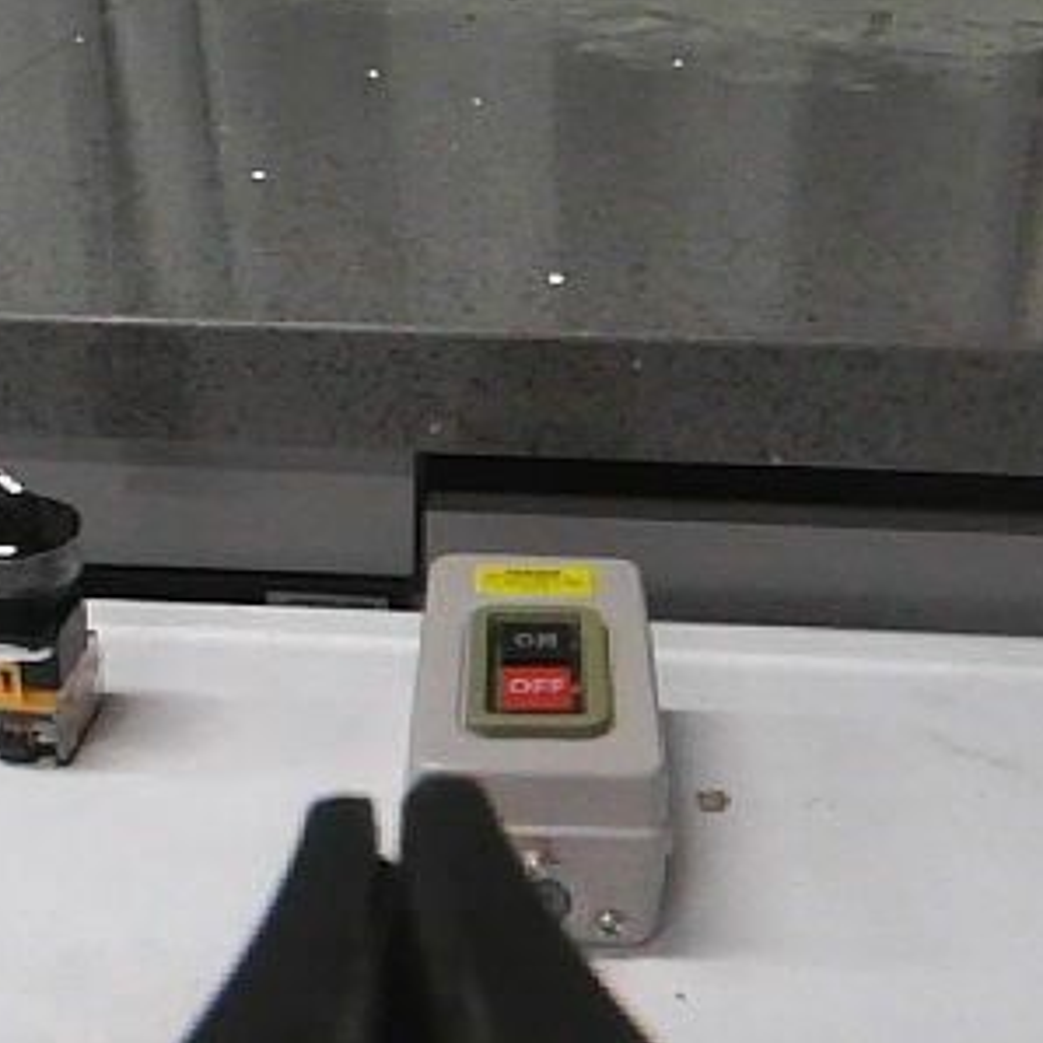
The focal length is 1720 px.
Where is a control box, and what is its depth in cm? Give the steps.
Pixel: (537, 673)
Edge pixels: (411, 749), (663, 749)
Span in the image = 663 − 411 = 252 px
Real span ≈ 5.6 cm
Distance from the camera = focal length × real span / span in the image = 1720 × 5.6 / 252 = 38.2 cm
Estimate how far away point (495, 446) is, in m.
0.501
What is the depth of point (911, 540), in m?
0.514
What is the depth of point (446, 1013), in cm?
8.5
